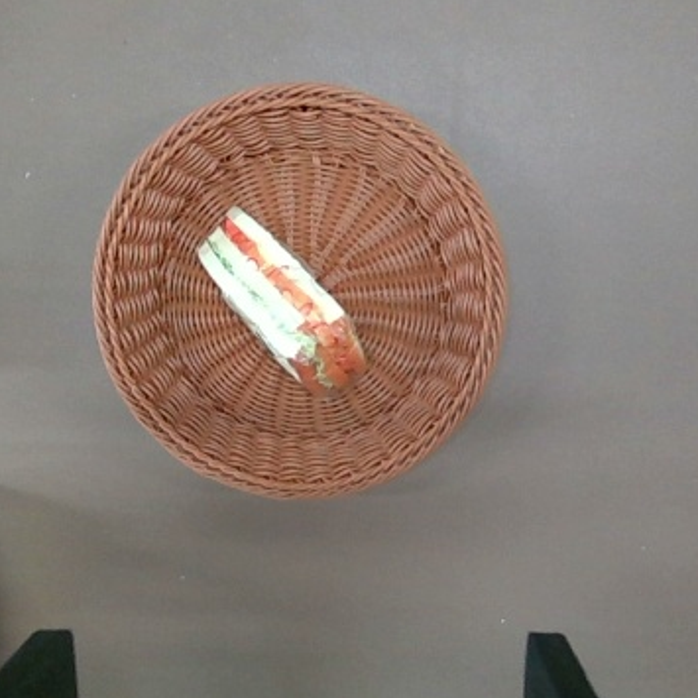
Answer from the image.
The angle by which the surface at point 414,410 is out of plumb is 38 deg.
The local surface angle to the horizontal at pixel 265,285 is 47 deg.
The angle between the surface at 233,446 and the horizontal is 59 deg.
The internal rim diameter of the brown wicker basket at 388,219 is 0.273 metres.
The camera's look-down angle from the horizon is 81 deg.
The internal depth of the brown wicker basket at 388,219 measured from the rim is 0.046 metres.
